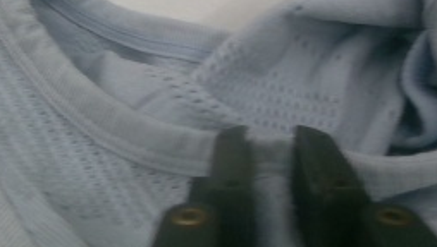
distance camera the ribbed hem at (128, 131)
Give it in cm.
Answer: 11.0 cm
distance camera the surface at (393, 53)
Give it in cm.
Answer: 16.0 cm
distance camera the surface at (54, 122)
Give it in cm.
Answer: 11.0 cm
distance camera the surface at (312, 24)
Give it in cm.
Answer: 15.0 cm
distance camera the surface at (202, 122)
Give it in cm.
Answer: 12.5 cm
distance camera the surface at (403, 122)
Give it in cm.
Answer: 15.0 cm
